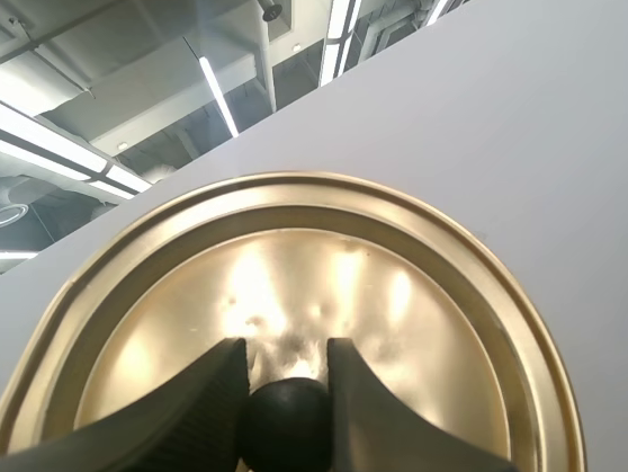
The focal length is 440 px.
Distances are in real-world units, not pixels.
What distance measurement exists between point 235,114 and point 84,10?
3.189 feet

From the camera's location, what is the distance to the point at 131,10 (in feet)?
4.75

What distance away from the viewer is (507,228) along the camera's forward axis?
0.26 metres

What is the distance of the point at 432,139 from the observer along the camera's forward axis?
0.29 m

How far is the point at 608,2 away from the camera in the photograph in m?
0.34

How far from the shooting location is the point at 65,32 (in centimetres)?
139.9

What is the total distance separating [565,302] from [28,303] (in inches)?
11.99

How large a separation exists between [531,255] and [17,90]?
68.23 inches

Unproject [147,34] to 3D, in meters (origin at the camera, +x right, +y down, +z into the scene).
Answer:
(-0.579, -0.706, 1.567)

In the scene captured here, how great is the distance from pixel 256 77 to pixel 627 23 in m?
1.96

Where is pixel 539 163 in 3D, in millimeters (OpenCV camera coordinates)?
(148, -47, 281)

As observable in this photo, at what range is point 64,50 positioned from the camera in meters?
1.46

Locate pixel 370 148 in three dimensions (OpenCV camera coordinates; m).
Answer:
(0.038, -0.059, 0.293)

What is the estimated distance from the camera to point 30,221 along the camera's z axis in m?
1.72

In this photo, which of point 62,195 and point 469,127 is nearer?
point 469,127

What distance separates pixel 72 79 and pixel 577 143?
5.622 ft

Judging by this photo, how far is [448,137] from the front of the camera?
0.963ft

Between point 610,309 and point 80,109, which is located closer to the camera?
point 610,309

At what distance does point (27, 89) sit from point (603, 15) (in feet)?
5.57

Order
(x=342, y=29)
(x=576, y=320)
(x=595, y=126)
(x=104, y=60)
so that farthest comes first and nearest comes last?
(x=104, y=60) → (x=342, y=29) → (x=595, y=126) → (x=576, y=320)

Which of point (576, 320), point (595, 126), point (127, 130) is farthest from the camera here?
point (127, 130)

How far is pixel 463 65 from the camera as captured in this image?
1.046ft

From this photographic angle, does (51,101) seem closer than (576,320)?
No
